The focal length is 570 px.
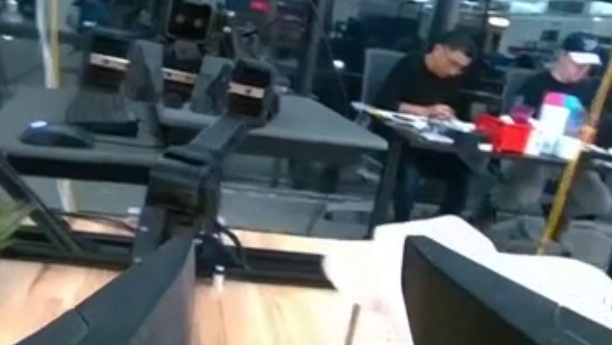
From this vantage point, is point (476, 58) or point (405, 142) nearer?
point (405, 142)

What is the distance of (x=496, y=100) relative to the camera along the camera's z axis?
3.697 m

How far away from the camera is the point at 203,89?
56.0cm

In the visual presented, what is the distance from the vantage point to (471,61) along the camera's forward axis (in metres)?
3.099

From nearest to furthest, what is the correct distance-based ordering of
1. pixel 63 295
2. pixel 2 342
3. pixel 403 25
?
pixel 2 342 → pixel 63 295 → pixel 403 25

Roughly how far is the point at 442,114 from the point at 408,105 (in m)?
0.181

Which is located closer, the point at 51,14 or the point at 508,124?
the point at 508,124

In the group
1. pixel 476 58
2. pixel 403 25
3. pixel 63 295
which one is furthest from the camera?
pixel 403 25

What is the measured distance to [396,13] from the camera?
3.682 meters

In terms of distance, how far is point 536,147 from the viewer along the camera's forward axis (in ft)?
8.619

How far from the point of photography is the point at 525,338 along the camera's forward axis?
0.070 m

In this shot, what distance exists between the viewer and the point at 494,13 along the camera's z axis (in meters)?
3.794

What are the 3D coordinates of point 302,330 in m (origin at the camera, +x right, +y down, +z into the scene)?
(-0.005, 0.188, 0.676)

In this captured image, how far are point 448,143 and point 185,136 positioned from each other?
173.2cm

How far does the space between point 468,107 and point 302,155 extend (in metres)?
2.291

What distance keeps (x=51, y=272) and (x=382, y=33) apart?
10.747 feet

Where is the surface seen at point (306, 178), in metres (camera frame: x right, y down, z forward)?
(-0.005, 0.036, 3.458)

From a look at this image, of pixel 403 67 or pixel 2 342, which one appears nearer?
pixel 2 342

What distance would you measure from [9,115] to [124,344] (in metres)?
1.217

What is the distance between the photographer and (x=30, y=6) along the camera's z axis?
3206mm

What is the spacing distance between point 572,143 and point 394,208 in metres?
0.913

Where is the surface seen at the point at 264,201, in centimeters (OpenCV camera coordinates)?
(-25.9, 17.4, 343.1)

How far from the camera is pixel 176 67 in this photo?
0.540 metres
